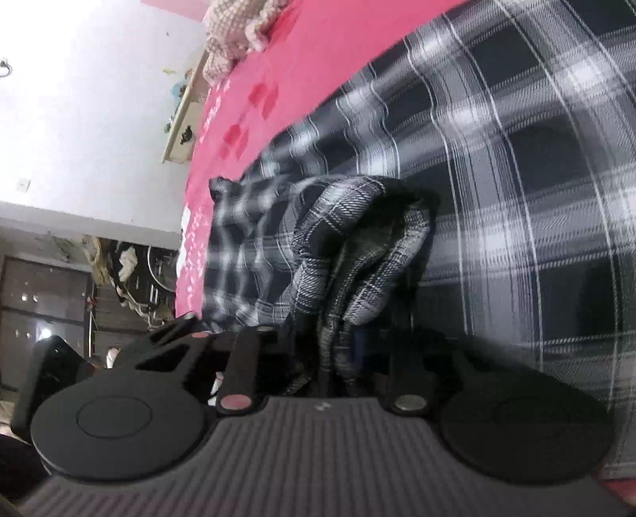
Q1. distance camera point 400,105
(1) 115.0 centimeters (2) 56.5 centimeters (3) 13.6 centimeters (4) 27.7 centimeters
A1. (3)

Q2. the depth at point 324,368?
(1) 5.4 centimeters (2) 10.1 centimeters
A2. (2)

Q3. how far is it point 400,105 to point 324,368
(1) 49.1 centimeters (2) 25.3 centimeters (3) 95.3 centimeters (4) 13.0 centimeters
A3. (4)

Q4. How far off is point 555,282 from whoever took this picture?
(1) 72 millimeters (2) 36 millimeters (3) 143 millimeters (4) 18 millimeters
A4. (1)

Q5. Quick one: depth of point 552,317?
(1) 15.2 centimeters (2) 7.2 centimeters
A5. (2)

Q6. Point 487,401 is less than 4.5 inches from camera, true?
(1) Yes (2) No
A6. (1)

